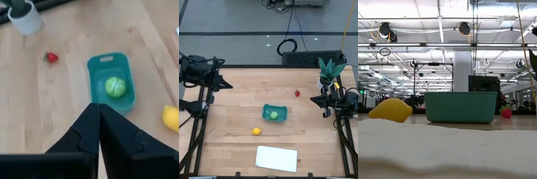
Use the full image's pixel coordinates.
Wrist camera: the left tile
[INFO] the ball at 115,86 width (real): 5 cm
